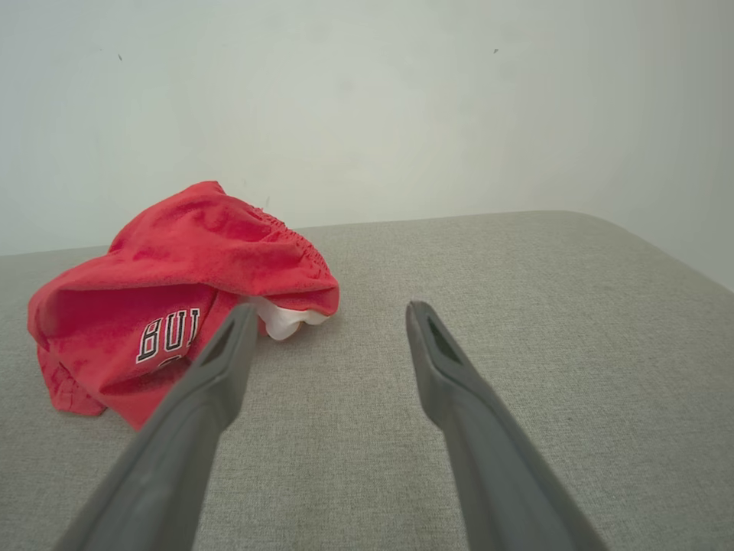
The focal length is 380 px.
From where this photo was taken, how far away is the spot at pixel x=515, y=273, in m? 0.366 m
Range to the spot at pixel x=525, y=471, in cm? 6.3 cm
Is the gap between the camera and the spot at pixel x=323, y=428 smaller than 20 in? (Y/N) Y
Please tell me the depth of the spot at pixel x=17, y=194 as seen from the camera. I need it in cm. 65.8 cm
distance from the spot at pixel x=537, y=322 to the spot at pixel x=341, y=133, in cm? 47.4 cm
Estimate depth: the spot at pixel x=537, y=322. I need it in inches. 11.8 in
